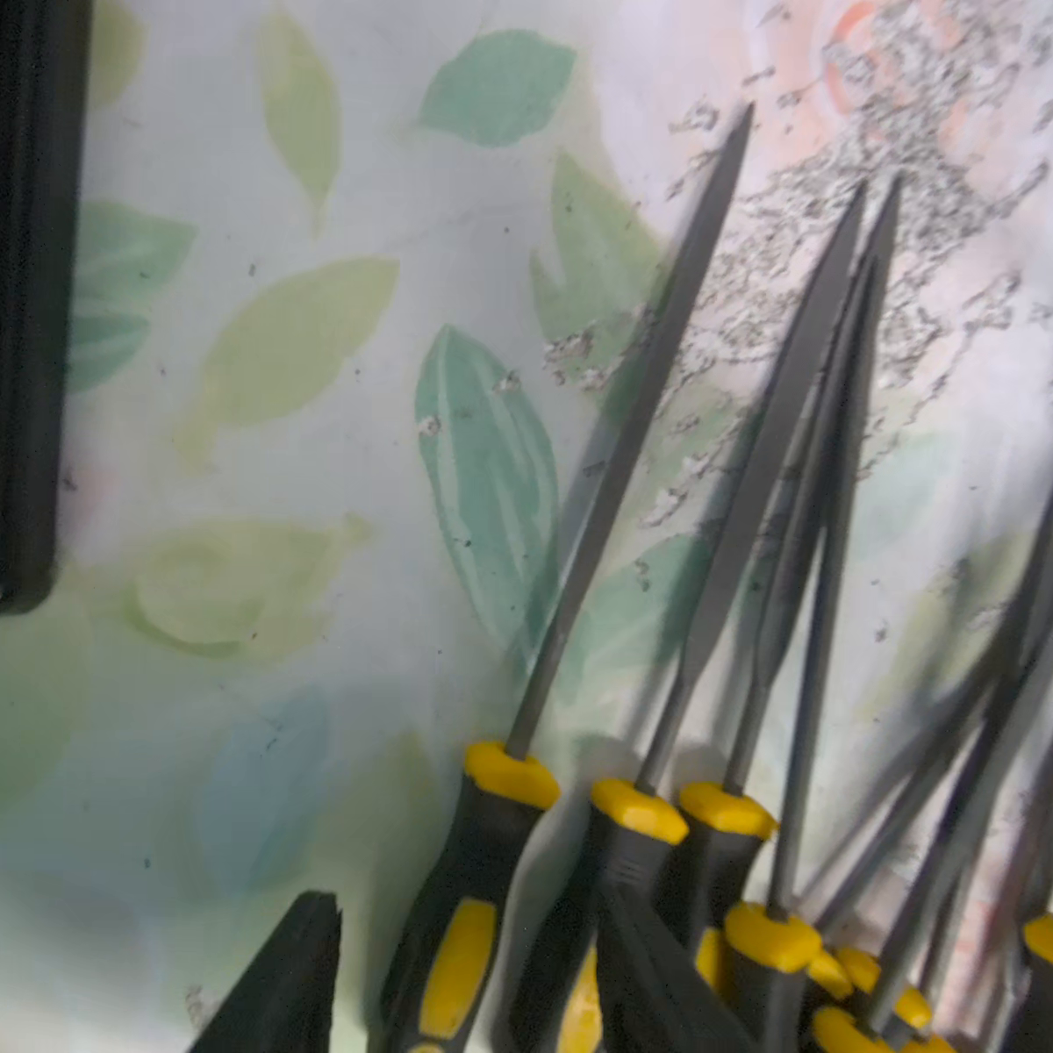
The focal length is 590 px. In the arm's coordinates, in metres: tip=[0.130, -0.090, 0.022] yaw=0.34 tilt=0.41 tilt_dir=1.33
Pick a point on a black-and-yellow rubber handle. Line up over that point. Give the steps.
Black-and-yellow rubber handle: pixel (452, 930)
Spot straight below the gripper: (458, 856)
Offset right in the image ~ -0.002 m
Offset up in the image ~ -0.012 m
Image right, in the arm's axes = (cos(yaw), sin(yaw)) = (cos(0.34), sin(0.34)) = (0.943, 0.333)
Image up, in the arm's axes = (-sin(yaw), cos(yaw)) = (-0.333, 0.943)
Move = offset right * image right + offset up * image up = -0.002 * (0.943, 0.333) + (-0.012) * (-0.333, 0.943) = (0.002, -0.012) m
Goal = tip + move = (0.130, -0.090) + (0.002, -0.012) = (0.132, -0.102) m
Distance to move = sqrt(0.002**2 + (-0.012)**2) = 0.012 m
Lined up before the move (within 0.02 m)? 0.012 < 0.02, so yes
